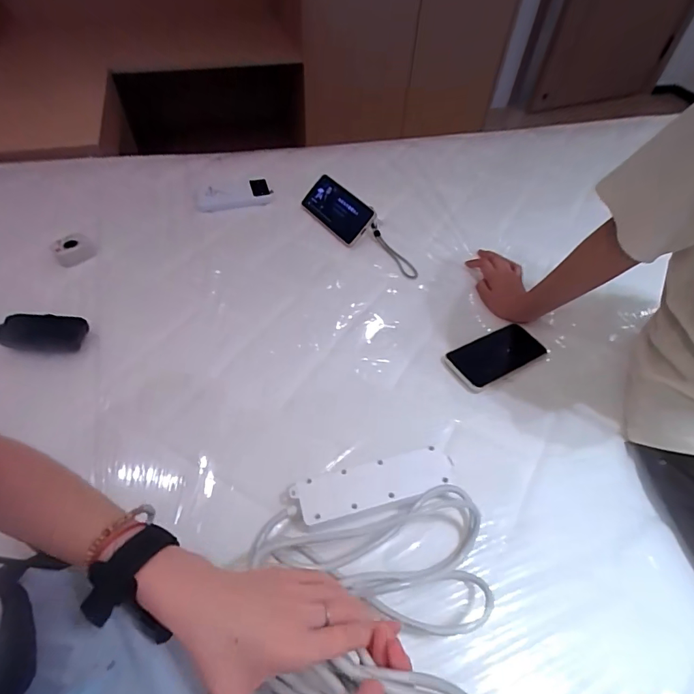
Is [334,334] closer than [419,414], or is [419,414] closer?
[419,414]

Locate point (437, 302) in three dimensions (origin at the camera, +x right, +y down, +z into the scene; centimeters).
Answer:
(15.3, -7.5, 71.7)

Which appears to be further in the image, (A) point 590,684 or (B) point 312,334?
(B) point 312,334

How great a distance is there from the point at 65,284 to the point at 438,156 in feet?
2.858

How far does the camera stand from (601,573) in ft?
1.471

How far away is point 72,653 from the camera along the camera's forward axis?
313 millimetres

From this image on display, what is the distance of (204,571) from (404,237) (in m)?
0.681

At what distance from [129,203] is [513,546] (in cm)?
95.0

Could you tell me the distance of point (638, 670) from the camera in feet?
1.339

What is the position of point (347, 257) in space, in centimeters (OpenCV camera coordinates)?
(0.2, -16.6, 79.0)

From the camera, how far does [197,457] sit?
1.719 ft

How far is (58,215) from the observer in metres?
0.887

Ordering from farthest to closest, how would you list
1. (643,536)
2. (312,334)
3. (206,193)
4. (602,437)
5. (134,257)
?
(206,193) > (134,257) > (312,334) > (602,437) > (643,536)

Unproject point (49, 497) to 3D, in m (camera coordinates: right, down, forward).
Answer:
(-0.221, 0.112, 0.315)

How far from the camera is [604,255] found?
0.572 metres

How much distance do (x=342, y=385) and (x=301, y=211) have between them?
1.489 ft

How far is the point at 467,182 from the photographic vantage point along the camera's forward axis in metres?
0.977

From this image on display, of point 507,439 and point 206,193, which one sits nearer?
point 507,439

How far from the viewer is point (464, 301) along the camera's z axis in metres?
0.714

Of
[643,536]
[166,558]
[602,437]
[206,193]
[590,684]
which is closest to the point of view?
[166,558]

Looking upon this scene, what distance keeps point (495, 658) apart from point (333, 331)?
45.4 centimetres

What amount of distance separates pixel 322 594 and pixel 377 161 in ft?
3.117

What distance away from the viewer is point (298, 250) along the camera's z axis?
0.827 metres
